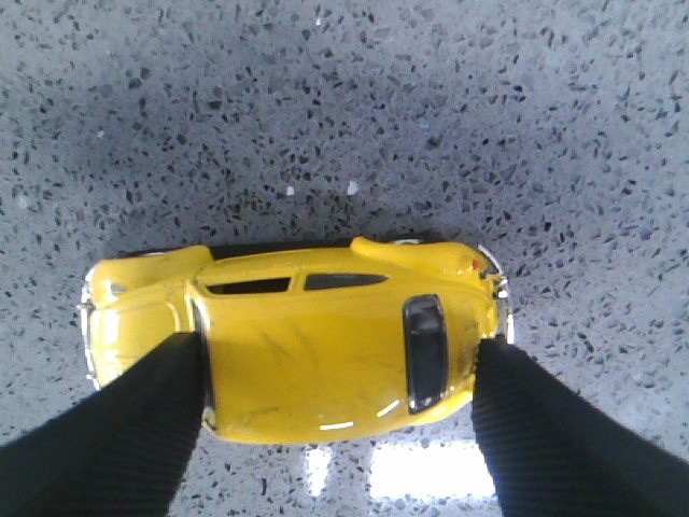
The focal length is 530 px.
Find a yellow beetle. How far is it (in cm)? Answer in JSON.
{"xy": [338, 341], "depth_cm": 11.0}
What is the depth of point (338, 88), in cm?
14.3
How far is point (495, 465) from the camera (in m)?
0.104
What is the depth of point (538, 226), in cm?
14.6
